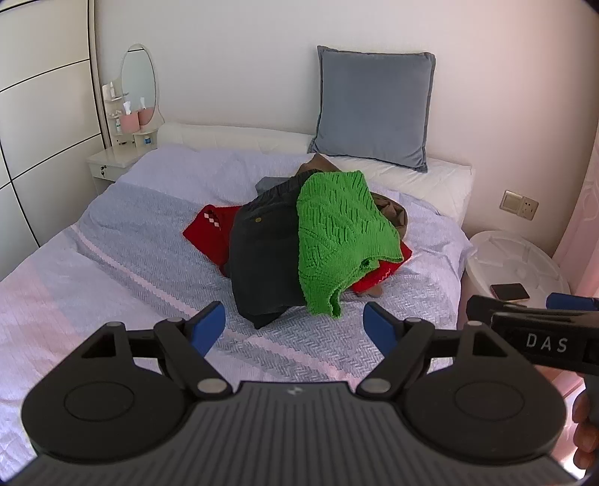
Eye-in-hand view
How far into the scene is the dark garment at 262,258, counting from the camera?
A. 58.8 cm B. 31.7 cm
A.
Estimate how far from the lens the spot at 487,272 is.
A. 79.0 cm B. 128.8 cm C. 29.7 cm D. 48.5 cm
A.
Range to the bed at 112,262?
A. 183.6 cm B. 118.9 cm C. 77.0 cm D. 49.8 cm
C.
Depth to the pillow at 373,107, please.
A. 83.9 cm B. 39.5 cm
A.
How far is the dark garment at 262,258 to the bed at 112,262?
A. 35.1 cm B. 88.9 cm C. 55.9 cm
C.
Which sits in front relative to the camera, the spot at 148,443 or the spot at 233,364?
A. the spot at 148,443 B. the spot at 233,364
A.
